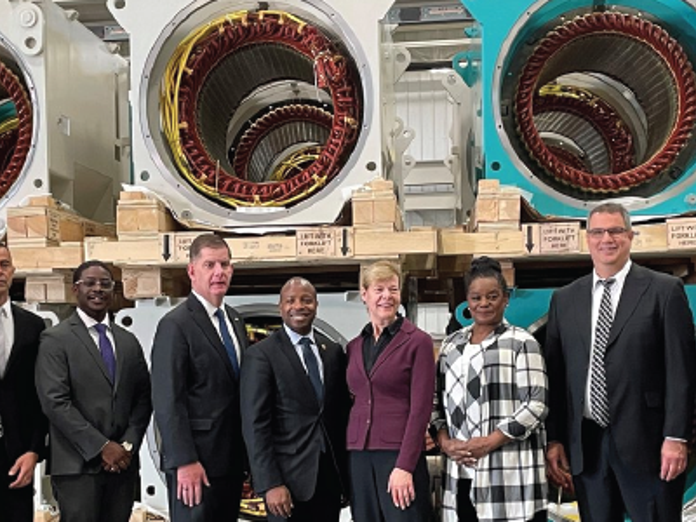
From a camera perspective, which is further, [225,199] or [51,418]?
[225,199]

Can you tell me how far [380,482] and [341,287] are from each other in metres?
1.88

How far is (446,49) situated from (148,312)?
4.35 m

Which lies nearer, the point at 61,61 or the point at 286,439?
the point at 286,439

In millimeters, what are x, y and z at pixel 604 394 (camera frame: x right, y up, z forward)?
(927, -481, 3809)

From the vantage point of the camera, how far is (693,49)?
203 inches

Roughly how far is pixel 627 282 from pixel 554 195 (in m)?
1.13

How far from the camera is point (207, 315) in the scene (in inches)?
160

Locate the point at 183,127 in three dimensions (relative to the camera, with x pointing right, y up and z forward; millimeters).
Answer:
(-788, 638, 4991)

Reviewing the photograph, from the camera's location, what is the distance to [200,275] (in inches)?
160

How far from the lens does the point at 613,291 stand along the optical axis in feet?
12.7

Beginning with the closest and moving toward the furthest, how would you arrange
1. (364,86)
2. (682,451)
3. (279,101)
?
(682,451) < (364,86) < (279,101)

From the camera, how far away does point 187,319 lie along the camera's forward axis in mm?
3996

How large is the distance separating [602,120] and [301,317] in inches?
118

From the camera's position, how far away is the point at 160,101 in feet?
16.3

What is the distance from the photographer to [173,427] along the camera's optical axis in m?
3.85

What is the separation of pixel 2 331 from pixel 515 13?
109 inches

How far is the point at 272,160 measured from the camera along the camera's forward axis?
746 cm

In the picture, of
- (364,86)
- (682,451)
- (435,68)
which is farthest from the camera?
(435,68)

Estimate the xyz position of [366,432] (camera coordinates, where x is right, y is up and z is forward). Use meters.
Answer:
(0.07, -0.63, 3.88)

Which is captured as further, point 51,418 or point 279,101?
point 279,101

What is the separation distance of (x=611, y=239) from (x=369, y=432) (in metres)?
1.13

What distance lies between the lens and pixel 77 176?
5551 millimetres
